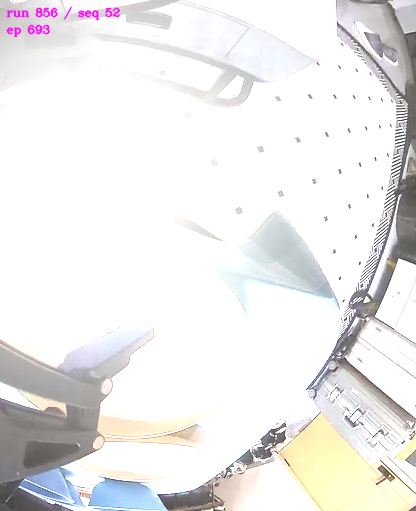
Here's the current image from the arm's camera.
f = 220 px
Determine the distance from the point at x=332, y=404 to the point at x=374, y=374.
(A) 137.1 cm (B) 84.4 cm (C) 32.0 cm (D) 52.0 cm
C
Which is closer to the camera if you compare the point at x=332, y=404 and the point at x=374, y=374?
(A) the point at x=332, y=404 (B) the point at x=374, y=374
B
